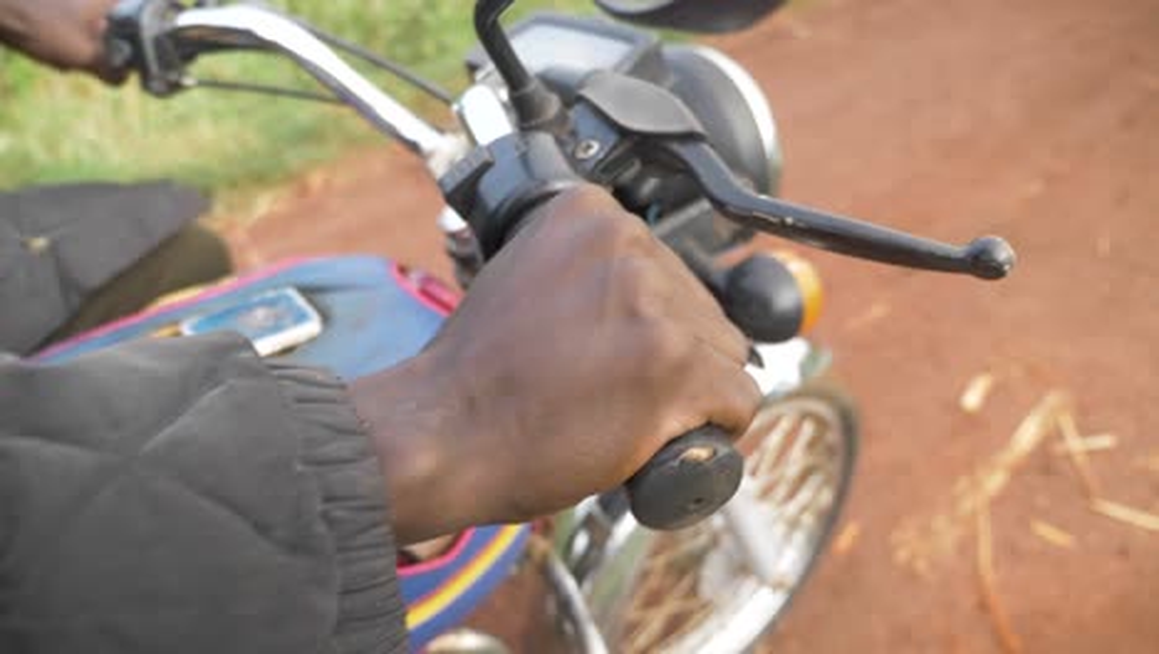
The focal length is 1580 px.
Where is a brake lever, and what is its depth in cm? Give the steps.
Position in the image: (830, 224)
Opposite edges: (657, 144), (1009, 273)
Size in the image = √((1009 − 657)² + (273 − 144)²) = 375 px
Real size ≈ 14.1 cm
Distance = focal length × real size / size in the image = 1580 × 14.1 / 375 = 59.4 cm
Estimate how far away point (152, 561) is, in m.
0.530
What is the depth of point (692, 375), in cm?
58.0
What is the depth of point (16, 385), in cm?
53.7
